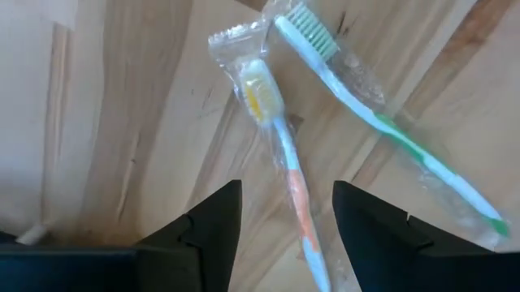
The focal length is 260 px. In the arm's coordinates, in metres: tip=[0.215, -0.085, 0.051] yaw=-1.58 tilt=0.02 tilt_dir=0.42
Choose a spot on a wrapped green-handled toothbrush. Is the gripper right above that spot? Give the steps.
Wrapped green-handled toothbrush: at (382, 122)
Where the gripper would land: (280, 154)
Gap right in the picture ~ 0.051 m
Gap up in the picture ~ 0.023 m
Picture right, in the arm's axes = (cos(yaw), sin(yaw)) = (cos(-1.58), sin(-1.58)) = (-0.009, -1.000)
Picture up, in the arm's axes = (-sin(yaw), cos(yaw)) = (1.000, -0.009)
Move = gap right * picture right + gap up * picture up = 0.051 * (-0.009, -1.000) + 0.023 * (1.000, -0.009) = (0.023, -0.051) m
New position = tip + move = (0.215, -0.085) + (0.023, -0.051) = (0.238, -0.136) m
Distance to move = sqrt(0.023**2 + (-0.051)**2) = 0.056 m
Lined up (within 0.02 m)? 0.056 >= 0.02, so no
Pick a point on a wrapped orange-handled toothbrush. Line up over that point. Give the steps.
Wrapped orange-handled toothbrush: at (290, 175)
Where the gripper would land: (280, 154)
Gap right in the picture ~ 0.006 m
Gap up in the picture ~ -0.014 m
Picture right, in the arm's axes = (cos(yaw), sin(yaw)) = (cos(-1.58), sin(-1.58)) = (-0.009, -1.000)
Picture up, in the arm's axes = (-sin(yaw), cos(yaw)) = (1.000, -0.009)
Move = gap right * picture right + gap up * picture up = 0.006 * (-0.009, -1.000) + (-0.014) * (1.000, -0.009) = (-0.014, -0.006) m
New position = tip + move = (0.215, -0.085) + (-0.014, -0.006) = (0.201, -0.091) m
Distance to move = sqrt((-0.014)**2 + (-0.006)**2) = 0.015 m
Already lined up (within 0.02 m)? 0.015 < 0.02, so yes
